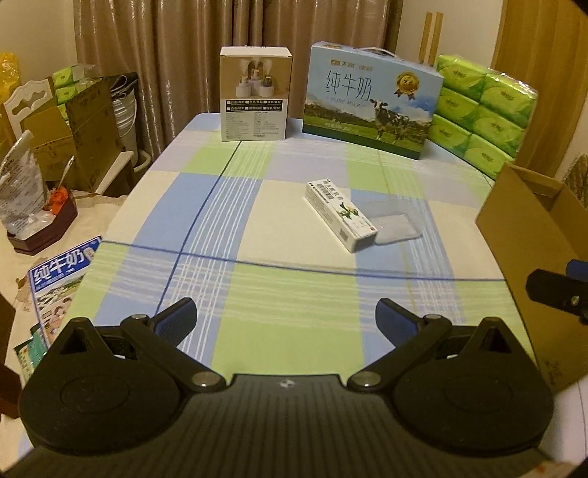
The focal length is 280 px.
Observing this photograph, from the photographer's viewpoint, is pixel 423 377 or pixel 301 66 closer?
pixel 423 377

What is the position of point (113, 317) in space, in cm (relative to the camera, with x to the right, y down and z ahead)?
(-19.2, 9.3, 25.0)

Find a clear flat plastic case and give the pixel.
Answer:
(395,220)

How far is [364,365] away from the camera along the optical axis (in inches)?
9.47

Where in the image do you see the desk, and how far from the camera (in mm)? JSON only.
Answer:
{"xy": [294, 331], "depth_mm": 266}

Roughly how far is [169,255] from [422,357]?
313mm

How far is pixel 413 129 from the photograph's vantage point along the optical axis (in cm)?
50.3

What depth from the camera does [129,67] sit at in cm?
115.4

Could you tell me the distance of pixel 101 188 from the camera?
3.075 ft

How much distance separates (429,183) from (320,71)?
0.311m

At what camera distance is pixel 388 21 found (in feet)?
3.280

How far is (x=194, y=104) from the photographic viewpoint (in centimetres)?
139.1

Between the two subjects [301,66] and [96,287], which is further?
[301,66]

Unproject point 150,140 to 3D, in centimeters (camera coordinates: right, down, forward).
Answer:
(-81.6, -55.8, 144.1)

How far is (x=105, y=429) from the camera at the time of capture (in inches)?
1.41

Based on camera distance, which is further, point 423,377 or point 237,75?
point 237,75

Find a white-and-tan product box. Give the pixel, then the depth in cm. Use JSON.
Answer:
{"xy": [255, 99], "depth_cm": 47.6}

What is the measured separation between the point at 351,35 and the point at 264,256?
52.43 inches

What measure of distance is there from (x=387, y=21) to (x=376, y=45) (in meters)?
0.154

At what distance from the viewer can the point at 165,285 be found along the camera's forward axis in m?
0.290
